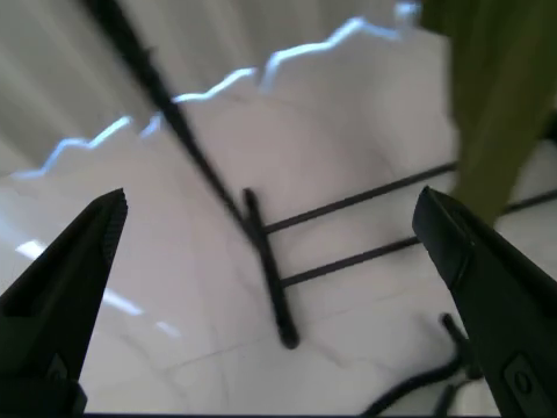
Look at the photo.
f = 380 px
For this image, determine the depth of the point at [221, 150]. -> 110.8 cm
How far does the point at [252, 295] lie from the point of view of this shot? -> 87.5 cm
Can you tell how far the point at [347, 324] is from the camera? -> 80.5 cm
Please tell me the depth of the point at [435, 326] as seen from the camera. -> 77.3 cm
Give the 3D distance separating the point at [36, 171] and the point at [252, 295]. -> 90.2 cm
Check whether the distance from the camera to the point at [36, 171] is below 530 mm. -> no
